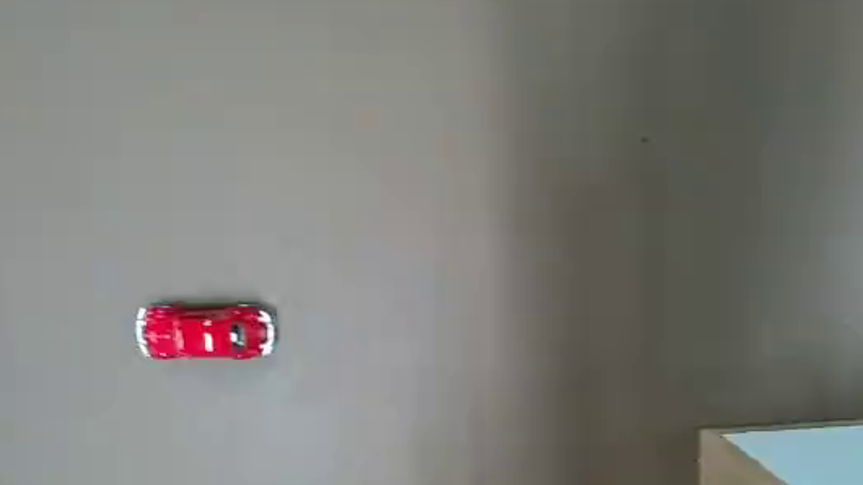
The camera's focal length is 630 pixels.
The width of the red toy car is 4.2 centimetres.
From the viewpoint of this photo, the red toy car is 53.8 centimetres away.
Taking its longest dimension, the red toy car measures about 11.9 centimetres.
